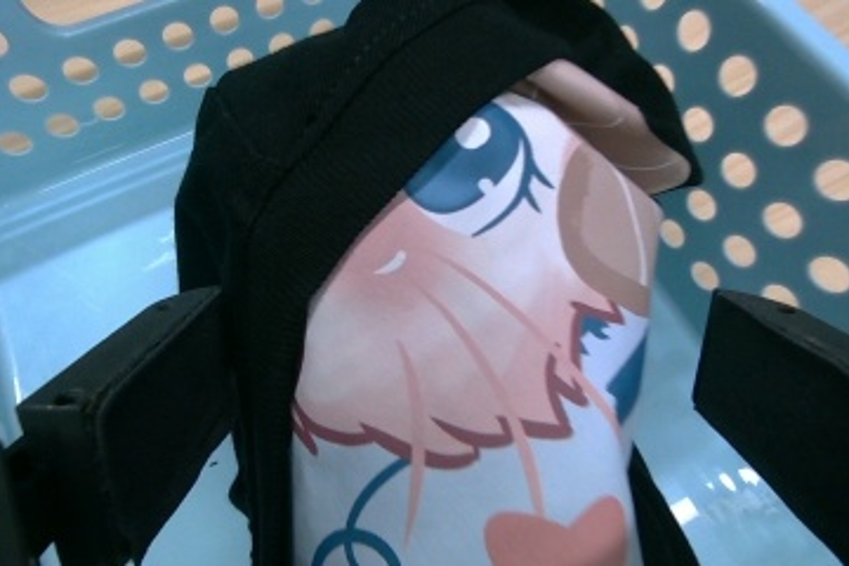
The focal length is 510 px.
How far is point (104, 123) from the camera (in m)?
0.167
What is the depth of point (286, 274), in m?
0.079
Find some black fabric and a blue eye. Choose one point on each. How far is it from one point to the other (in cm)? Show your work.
Black fabric: at (324, 121), depth ≈ 8.2 cm
Blue eye: at (470, 187), depth ≈ 7.7 cm
Gap across the image ≈ 2.6 cm
Depth gap = 8.2 − 7.7 = 0.5 cm
Straight-line distance = √(gap across the image² + depth gap²) = √(2.6² + 0.5²) = 2.6 cm
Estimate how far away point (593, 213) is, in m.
0.080
